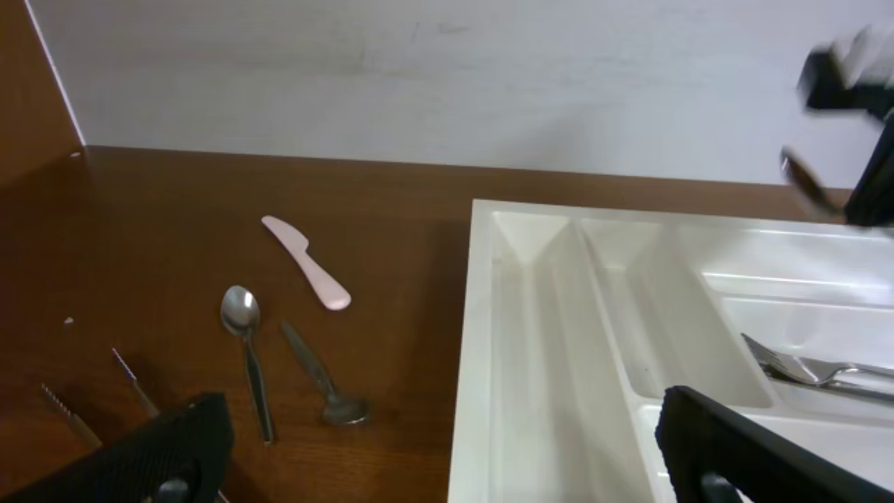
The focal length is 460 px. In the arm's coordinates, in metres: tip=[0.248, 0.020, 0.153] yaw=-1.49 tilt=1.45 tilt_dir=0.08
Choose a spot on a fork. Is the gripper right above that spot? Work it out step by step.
Fork: pixel (812, 370)
Going straight down, the gripper lands: below the image
Gap right in the image ≈ 0.270 m
Gap up in the image ≈ 0.165 m
Image right, in the arm's axes = (cos(yaw), sin(yaw)) = (cos(-1.49), sin(-1.49)) = (0.081, -0.997)
Image up, in the arm's axes = (-sin(yaw), cos(yaw)) = (0.997, 0.081)
Move = gap right × image right + gap up × image up = 0.270 × (0.081, -0.997) + 0.165 × (0.997, 0.081) = (0.186, -0.256) m
Goal = tip + move = (0.248, 0.020) + (0.186, -0.256) = (0.434, -0.236) m
Distance to move = √(0.186² + (-0.256)²) = 0.316 m
Lined up (within 0.02 m)? 0.316 ≥ 0.02, so no
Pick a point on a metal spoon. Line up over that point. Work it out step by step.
Metal spoon: pixel (240, 312)
Going straight down, the gripper lands: below the image
Gap right in the image ≈ -0.155 m
Gap up in the image ≈ 0.204 m
Image right, in the arm's axes = (cos(yaw), sin(yaw)) = (cos(-1.49), sin(-1.49)) = (0.081, -0.997)
Image up, in the arm's axes = (-sin(yaw), cos(yaw)) = (0.997, 0.081)
Move = gap right × image right + gap up × image up = -0.155 × (0.081, -0.997) + 0.204 × (0.997, 0.081) = (0.191, 0.171) m
Goal = tip + move = (0.248, 0.020) + (0.191, 0.171) = (0.439, 0.191) m
Distance to move = √(0.191² + 0.171²) = 0.256 m
Lined up already (within 0.02 m)? 0.256 ≥ 0.02, so no
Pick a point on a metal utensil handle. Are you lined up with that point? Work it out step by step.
Metal utensil handle: pixel (309, 361)
Going straight down, the gripper lands: below the image
Gap right in the image ≈ -0.093 m
Gap up in the image ≈ 0.165 m
Image right, in the arm's axes = (cos(yaw), sin(yaw)) = (cos(-1.49), sin(-1.49)) = (0.081, -0.997)
Image up, in the arm's axes = (-sin(yaw), cos(yaw)) = (0.997, 0.081)
Move = gap right × image right + gap up × image up = -0.093 × (0.081, -0.997) + 0.165 × (0.997, 0.081) = (0.157, 0.106) m
Goal = tip + move = (0.248, 0.020) + (0.157, 0.106) = (0.405, 0.126) m
Distance to move = √(0.157² + 0.106²) = 0.189 m
Lined up (within 0.02 m)? 0.189 ≥ 0.02, so no
